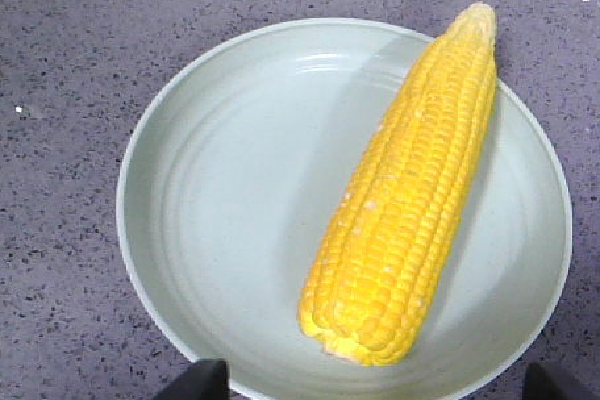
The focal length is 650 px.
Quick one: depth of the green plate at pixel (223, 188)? 29.1 cm
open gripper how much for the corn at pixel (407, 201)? 4.7 cm
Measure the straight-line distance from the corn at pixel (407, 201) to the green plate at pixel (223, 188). 9.1 cm
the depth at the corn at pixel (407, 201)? 25.1 cm
